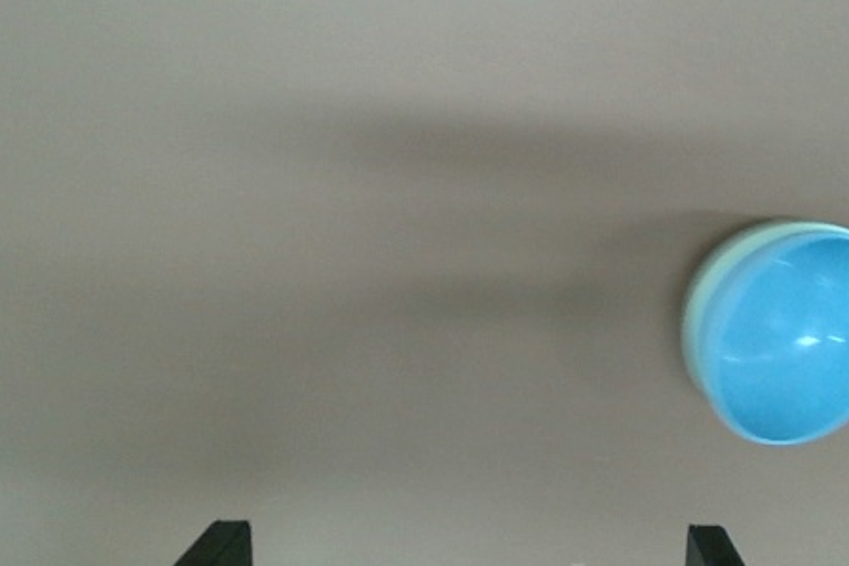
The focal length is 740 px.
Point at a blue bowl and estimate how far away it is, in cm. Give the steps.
Pixel: (798, 306)
Opposite edges: (795, 223), (795, 443)
Span in pixels = 443 − 223 = 220 px
Physical span ≈ 13.8 cm
Distance from the camera = focal length × physical span / span in pixels = 740 × 13.8 / 220 = 46.4 cm
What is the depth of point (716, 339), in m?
0.44
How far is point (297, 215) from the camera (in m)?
0.46
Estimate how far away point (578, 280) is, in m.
0.49
